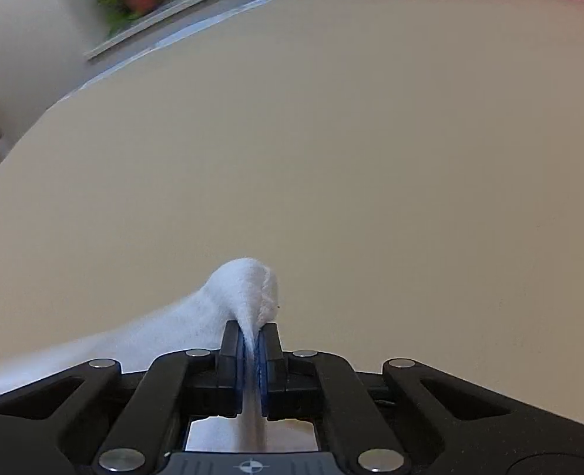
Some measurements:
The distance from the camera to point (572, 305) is 20.7 cm.
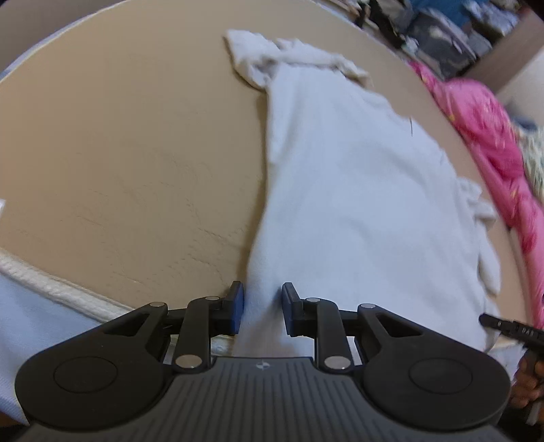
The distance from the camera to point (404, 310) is 20.5 cm.
